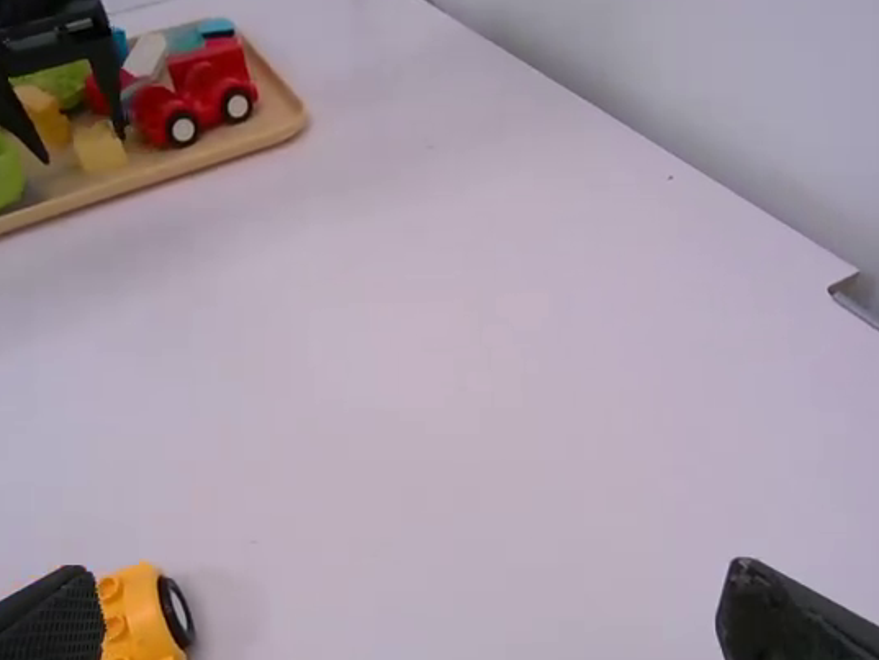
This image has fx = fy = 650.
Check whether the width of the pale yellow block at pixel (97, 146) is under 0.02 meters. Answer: no
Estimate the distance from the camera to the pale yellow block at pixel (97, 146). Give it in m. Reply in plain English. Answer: I'd say 0.476 meters.
